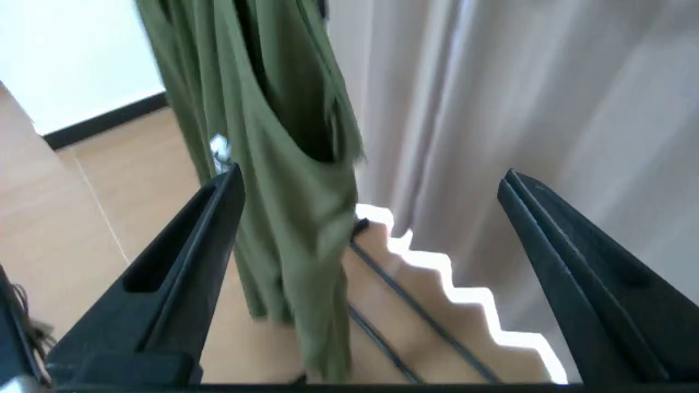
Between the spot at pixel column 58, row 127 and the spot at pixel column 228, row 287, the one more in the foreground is the spot at pixel column 228, row 287.
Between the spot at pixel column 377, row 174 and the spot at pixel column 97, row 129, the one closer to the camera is the spot at pixel column 377, row 174.
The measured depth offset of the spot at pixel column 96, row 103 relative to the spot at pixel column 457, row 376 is 613 mm.
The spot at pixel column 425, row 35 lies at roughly 698 mm from the camera.
